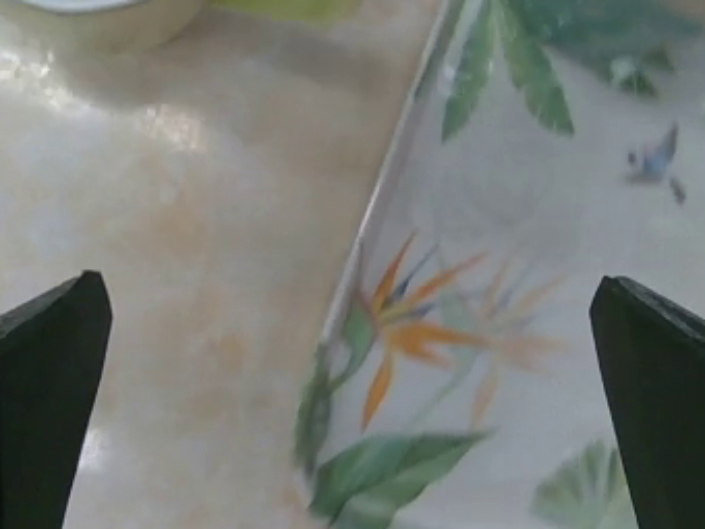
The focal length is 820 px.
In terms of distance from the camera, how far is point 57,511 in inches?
5.17

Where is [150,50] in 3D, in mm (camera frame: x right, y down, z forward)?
(-72, -76, 286)

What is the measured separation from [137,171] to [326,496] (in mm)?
136

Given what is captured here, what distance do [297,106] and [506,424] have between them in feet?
0.481

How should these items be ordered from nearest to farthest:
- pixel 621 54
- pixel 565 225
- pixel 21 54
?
pixel 21 54, pixel 621 54, pixel 565 225

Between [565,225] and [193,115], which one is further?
[565,225]

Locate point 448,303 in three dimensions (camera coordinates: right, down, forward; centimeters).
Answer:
(3.7, 1.5, 31.3)

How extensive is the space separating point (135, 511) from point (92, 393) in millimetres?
169

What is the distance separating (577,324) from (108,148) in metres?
0.191

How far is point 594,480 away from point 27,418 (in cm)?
26.5

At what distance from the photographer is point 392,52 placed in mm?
305

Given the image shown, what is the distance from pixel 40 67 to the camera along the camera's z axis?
0.279 metres

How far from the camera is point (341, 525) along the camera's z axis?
29.9 cm

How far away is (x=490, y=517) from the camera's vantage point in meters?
0.324

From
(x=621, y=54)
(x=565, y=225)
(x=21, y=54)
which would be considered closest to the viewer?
(x=21, y=54)

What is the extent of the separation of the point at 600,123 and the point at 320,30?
11.7cm

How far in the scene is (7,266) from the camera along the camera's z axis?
0.283m

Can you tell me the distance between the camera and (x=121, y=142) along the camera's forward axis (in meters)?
0.287

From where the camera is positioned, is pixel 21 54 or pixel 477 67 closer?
pixel 21 54

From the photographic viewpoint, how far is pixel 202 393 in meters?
0.301

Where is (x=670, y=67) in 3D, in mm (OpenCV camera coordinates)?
(130, -80, 323)

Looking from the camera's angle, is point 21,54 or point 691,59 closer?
point 21,54

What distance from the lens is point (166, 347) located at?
29.7 cm
